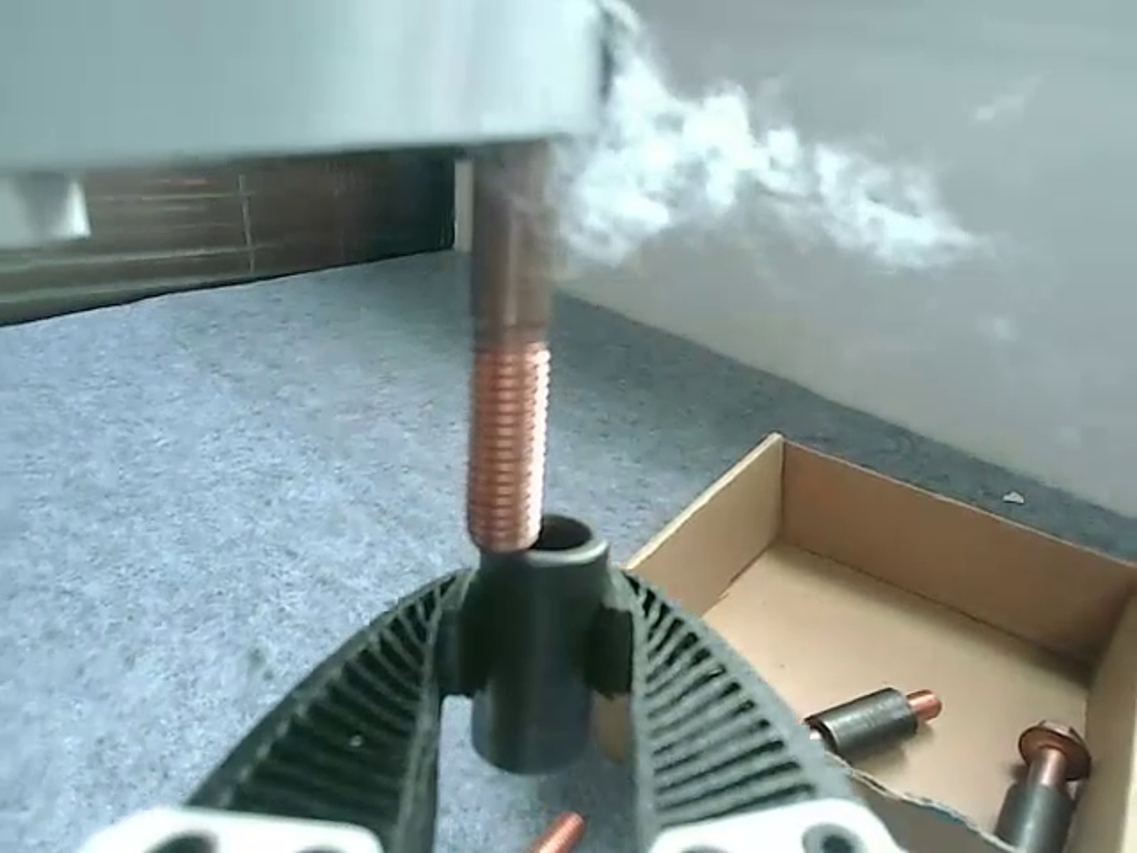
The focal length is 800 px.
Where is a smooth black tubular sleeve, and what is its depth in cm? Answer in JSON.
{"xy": [535, 599], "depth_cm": 10.8}
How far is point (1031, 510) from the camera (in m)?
0.416
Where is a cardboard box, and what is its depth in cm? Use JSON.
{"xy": [850, 581], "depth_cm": 34.9}
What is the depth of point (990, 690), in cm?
29.8
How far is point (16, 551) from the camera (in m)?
0.335
